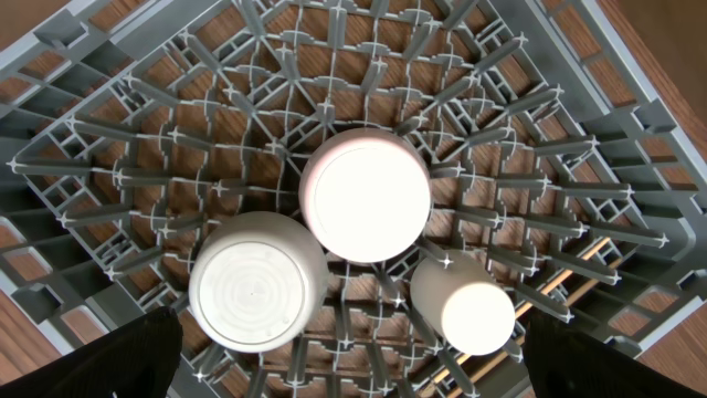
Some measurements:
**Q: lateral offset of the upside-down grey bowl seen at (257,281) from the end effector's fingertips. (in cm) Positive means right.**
-7.4

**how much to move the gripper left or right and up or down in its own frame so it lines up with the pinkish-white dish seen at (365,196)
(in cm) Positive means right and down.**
0.9, 4.7

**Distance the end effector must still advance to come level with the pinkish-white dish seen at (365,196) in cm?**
17.9

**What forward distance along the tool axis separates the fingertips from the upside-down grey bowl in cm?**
15.1

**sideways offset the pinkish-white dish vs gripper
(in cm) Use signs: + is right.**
0.9

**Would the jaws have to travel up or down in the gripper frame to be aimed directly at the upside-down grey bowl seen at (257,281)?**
down

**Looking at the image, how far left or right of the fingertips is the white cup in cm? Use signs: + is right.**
8.4

